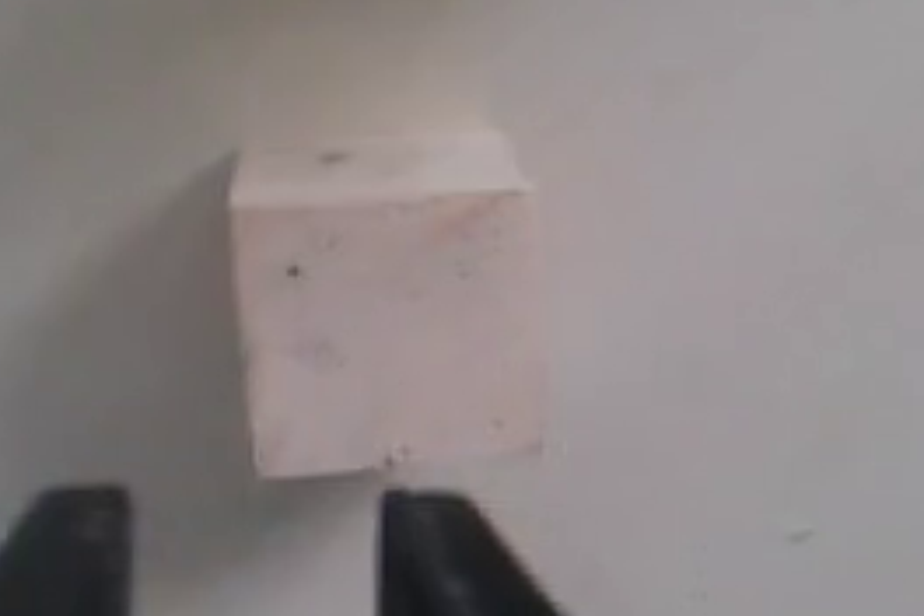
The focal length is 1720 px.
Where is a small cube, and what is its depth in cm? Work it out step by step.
Position in the image: (390, 302)
Edges: (375, 143), (400, 468)
Apparent size = √((400 - 375)² + (468 - 143)²) = 326 px
Physical size ≈ 4.7 cm
Depth = focal length × physical size / apparent size = 1720 × 4.7 / 326 = 24.8 cm
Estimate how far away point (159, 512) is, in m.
0.278
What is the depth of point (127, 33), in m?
0.261
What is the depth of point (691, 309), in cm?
26.7
